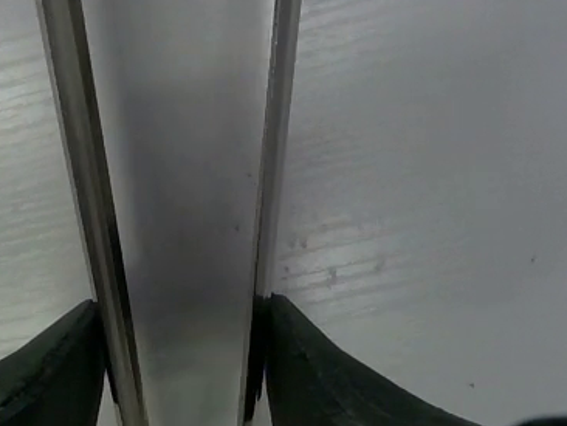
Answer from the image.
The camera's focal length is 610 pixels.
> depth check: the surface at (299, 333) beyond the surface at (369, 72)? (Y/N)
N
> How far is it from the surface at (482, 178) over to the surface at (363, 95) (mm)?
37mm
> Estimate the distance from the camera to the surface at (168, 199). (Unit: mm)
144mm
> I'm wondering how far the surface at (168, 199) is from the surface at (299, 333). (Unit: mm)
49mm
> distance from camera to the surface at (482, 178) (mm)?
157mm
